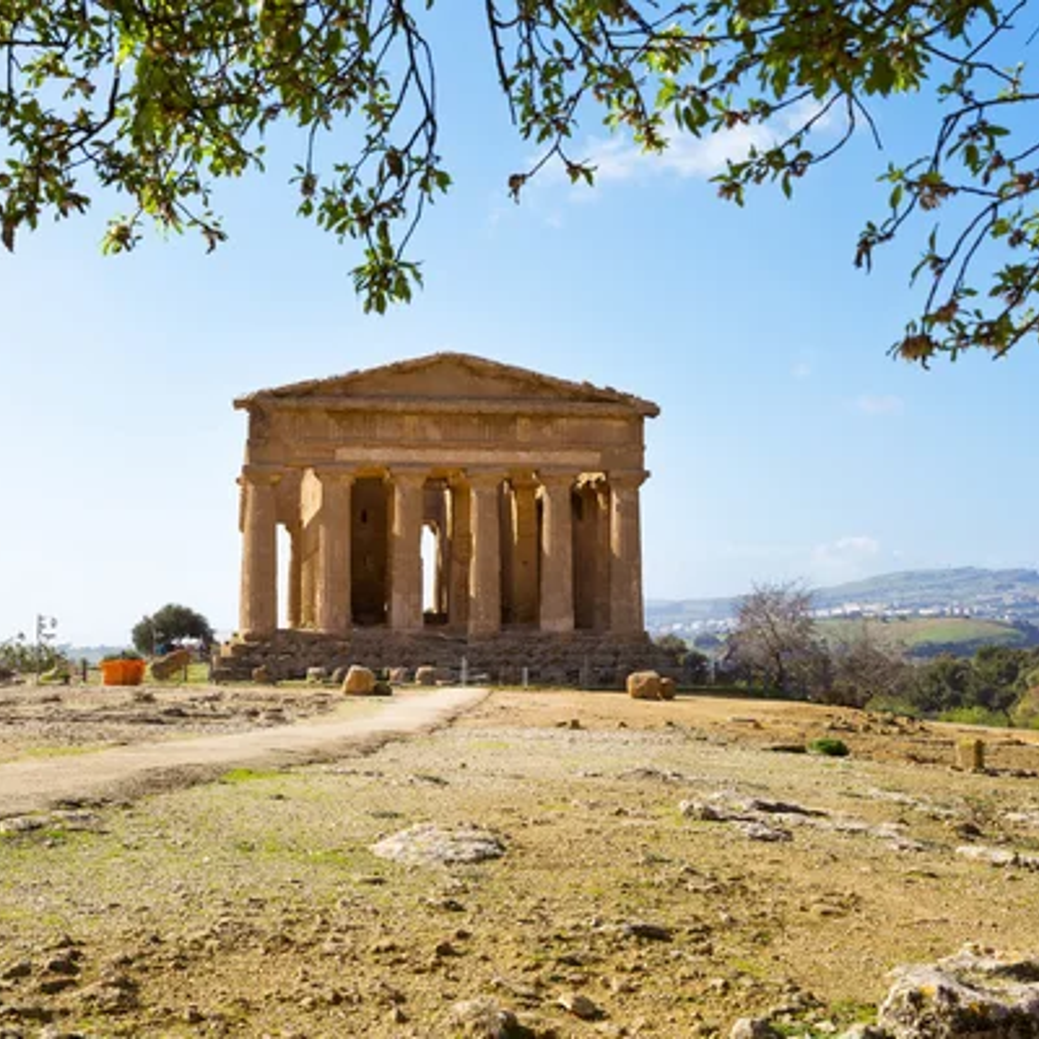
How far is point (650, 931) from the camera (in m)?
6.188
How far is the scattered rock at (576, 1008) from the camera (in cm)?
504.3
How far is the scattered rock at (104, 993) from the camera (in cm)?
482.8
